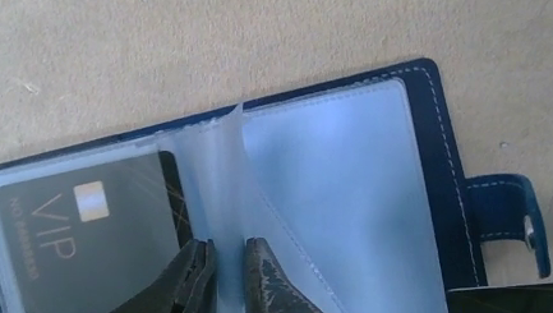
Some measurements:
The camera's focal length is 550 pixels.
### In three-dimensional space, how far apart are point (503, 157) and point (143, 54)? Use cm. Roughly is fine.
12 cm

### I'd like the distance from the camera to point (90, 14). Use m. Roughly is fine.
0.17 m

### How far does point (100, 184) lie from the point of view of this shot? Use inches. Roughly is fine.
6 in

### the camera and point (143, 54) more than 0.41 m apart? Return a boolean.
false

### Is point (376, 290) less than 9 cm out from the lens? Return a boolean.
false

